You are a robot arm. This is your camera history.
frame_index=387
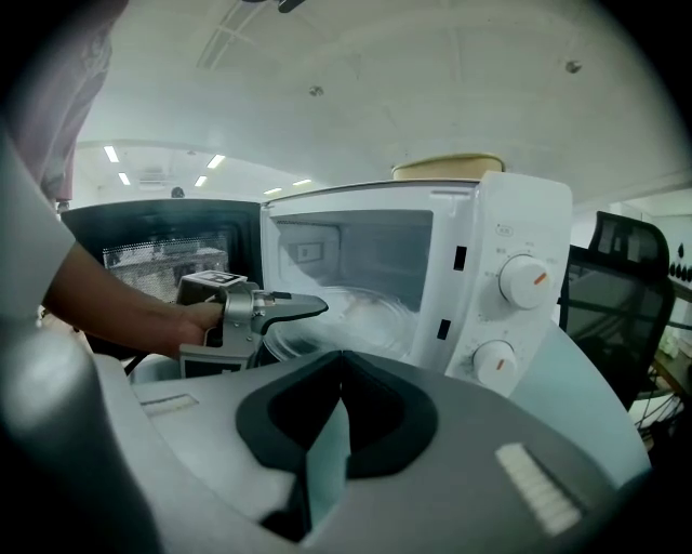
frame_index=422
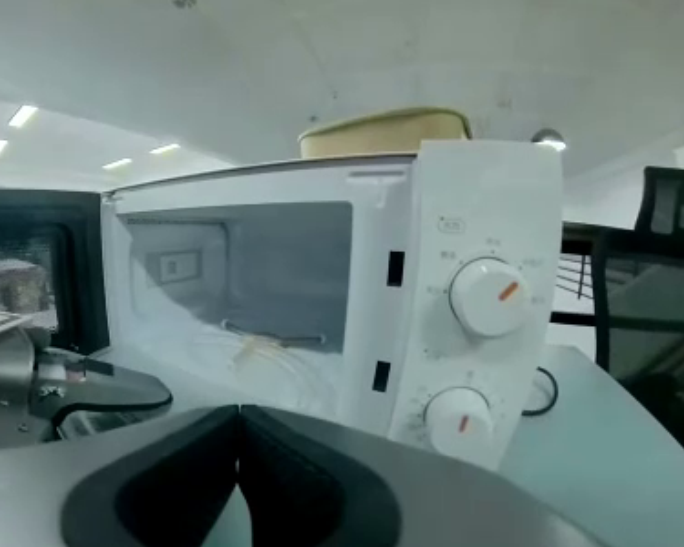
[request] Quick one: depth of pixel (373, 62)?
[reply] 3070 millimeters.
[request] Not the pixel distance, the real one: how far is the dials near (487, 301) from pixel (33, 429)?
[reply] 268 millimeters.
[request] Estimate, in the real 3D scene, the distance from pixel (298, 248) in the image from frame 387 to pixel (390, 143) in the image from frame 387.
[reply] 3833 millimeters.
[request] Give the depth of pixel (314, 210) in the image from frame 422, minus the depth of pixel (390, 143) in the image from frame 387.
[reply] -2648 millimeters.
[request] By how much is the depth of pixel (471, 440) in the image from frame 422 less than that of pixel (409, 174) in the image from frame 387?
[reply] 46 millimeters.
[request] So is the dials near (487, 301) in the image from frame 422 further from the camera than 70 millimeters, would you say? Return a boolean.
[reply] True
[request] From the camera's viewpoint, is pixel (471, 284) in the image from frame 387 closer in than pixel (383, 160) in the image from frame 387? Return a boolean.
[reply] True
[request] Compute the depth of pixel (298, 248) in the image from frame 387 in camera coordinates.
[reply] 423 millimeters.
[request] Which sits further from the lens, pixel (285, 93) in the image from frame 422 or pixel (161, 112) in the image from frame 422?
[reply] Pixel (285, 93) in the image from frame 422.
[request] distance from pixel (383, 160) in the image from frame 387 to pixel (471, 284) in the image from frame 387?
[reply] 4424 millimeters.
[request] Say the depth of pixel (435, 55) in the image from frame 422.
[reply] 2943 millimeters.
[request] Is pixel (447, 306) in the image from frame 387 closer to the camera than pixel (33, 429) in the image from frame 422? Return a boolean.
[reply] False
